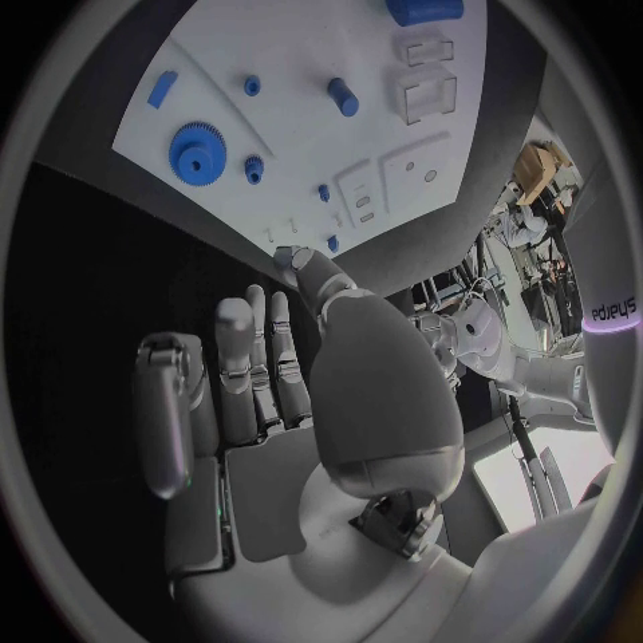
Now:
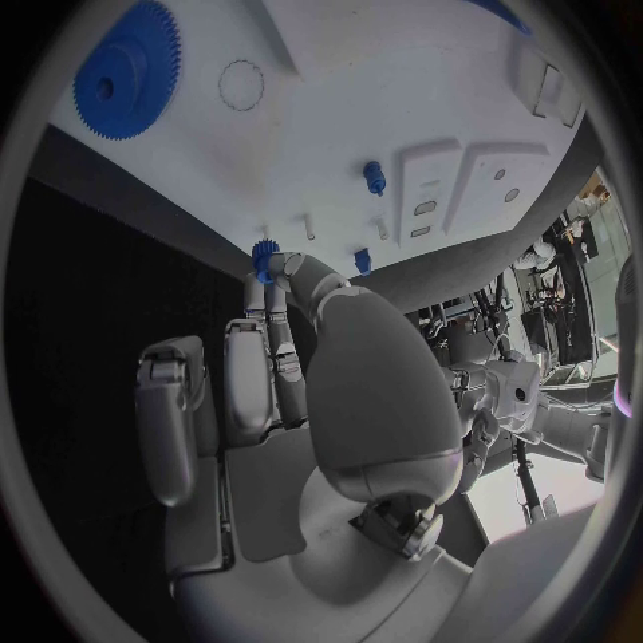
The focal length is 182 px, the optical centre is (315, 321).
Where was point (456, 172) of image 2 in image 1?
[373, 176]
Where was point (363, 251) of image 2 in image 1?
[333, 237]
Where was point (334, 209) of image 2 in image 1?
[306, 213]
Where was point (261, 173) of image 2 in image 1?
[265, 200]
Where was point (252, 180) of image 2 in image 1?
[260, 204]
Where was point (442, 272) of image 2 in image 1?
[408, 248]
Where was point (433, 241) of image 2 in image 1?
[382, 222]
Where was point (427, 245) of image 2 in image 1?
[379, 226]
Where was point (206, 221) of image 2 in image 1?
[235, 228]
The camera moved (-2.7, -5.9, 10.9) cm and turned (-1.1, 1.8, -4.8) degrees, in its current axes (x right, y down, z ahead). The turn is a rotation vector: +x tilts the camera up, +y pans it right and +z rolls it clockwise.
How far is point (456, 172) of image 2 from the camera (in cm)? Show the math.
Same point in image 1: (373, 176)
Lens distortion: too large to triangulate
Depth by eye ≈ 10.0 cm
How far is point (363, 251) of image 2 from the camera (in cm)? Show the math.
Same point in image 1: (333, 237)
Lens distortion: too large to triangulate
Depth by eye ≈ 21.3 cm
